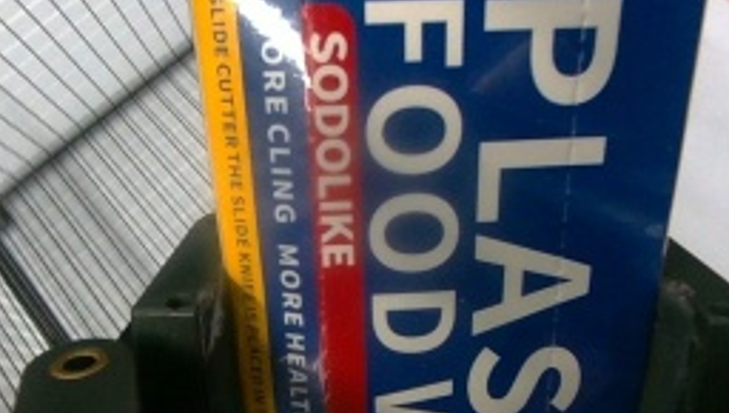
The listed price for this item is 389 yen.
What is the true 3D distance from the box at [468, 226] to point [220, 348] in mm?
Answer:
30 millimetres
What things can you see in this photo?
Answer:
I can see a blue box with large pale lettering, dark gripper parts around it, and a pale surface with thin dark lines behind.
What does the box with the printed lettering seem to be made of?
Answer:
It looks like printed cardboard with a shiny surface.
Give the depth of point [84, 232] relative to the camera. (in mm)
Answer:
359 millimetres
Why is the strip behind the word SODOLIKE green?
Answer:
The strip behind SODOLIKE is actually red, not green.
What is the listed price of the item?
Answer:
The listed price is 389 yen.
